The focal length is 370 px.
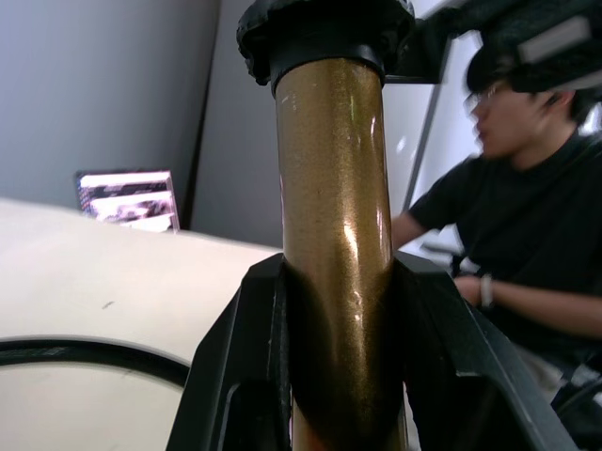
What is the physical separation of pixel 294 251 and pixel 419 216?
104.6 cm

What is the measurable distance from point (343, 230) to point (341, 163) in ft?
0.049

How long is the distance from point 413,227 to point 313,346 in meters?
1.062

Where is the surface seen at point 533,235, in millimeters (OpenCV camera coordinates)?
(549, 26, 858)

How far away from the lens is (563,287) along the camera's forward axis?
32.74 inches

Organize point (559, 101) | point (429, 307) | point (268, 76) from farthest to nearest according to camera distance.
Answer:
point (559, 101), point (268, 76), point (429, 307)

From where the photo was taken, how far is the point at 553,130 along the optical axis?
814 mm

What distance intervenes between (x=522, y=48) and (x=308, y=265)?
0.109 meters

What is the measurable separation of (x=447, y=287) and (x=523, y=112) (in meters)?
0.900

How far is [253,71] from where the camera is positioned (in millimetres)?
97

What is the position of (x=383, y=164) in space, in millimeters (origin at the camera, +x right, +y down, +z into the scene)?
(20, -14, 87)

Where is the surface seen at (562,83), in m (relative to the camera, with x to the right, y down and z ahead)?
(0.093, -0.050, 0.128)

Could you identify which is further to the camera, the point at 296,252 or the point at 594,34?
the point at 594,34

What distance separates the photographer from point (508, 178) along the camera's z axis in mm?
891

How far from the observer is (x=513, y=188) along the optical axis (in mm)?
881

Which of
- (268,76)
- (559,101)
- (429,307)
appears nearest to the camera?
(429,307)

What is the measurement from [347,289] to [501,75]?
0.110m

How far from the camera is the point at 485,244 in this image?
92.5 cm

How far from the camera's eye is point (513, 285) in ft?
2.861

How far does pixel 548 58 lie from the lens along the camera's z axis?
121mm

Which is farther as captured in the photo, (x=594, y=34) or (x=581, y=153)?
(x=581, y=153)

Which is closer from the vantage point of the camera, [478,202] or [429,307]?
[429,307]

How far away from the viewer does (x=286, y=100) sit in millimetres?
86
